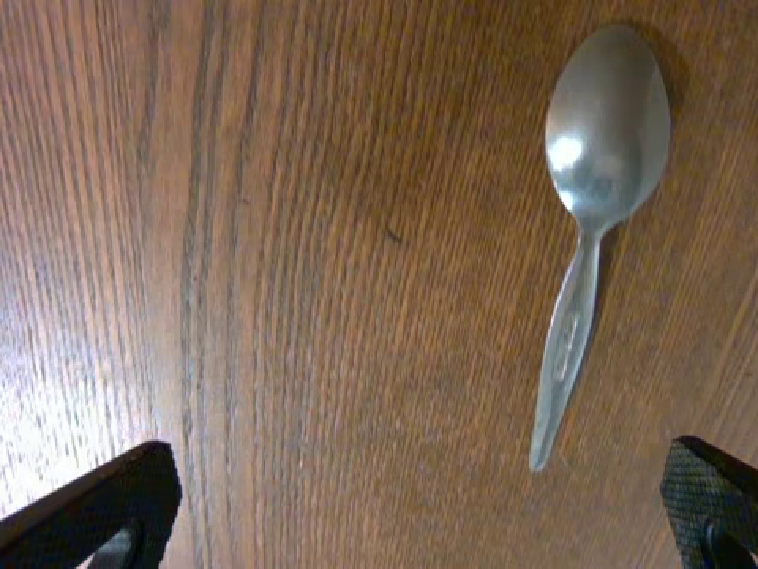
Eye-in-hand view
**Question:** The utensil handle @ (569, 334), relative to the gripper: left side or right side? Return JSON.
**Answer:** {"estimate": "right"}

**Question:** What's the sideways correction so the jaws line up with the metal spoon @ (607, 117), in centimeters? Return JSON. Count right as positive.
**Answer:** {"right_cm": 4}

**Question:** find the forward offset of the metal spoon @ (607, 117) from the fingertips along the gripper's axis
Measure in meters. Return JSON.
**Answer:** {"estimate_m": 0.05}

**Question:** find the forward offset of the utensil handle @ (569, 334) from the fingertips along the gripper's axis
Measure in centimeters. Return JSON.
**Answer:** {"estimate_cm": 6}

